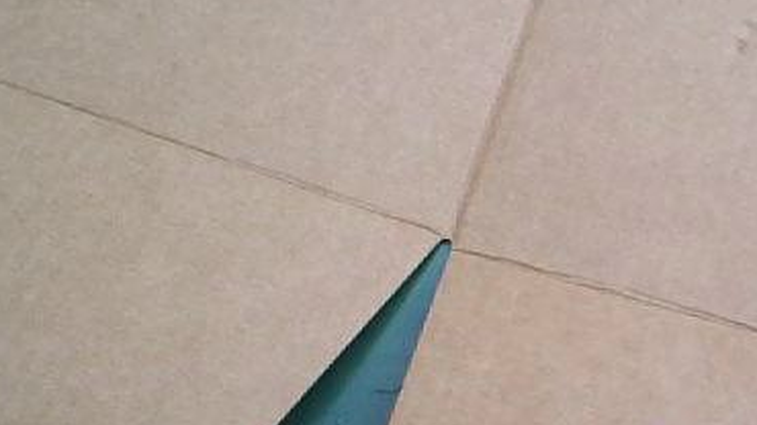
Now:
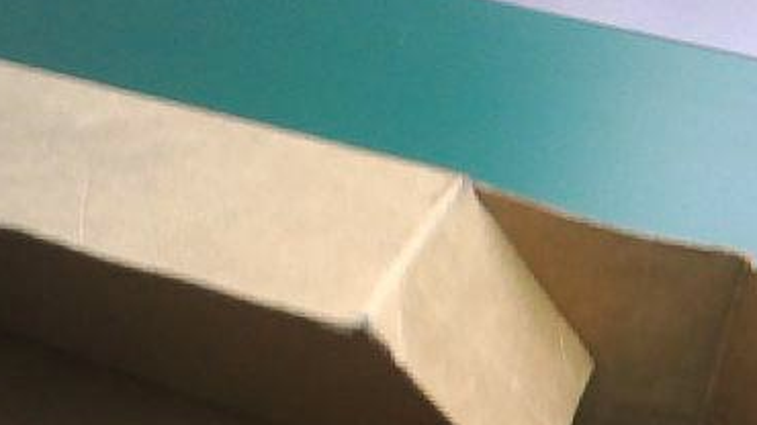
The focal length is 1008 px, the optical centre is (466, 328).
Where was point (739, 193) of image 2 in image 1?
out of view
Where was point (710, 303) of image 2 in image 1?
out of view
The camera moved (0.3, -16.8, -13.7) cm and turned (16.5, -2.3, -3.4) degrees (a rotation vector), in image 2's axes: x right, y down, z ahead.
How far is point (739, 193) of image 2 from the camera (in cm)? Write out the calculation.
Match in image 1: out of view, so can't triangulate
Estimated depth ≈ 61.2 cm
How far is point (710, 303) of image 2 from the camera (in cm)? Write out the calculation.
Match in image 1: out of view, so can't triangulate
Estimated depth ≈ 37.1 cm
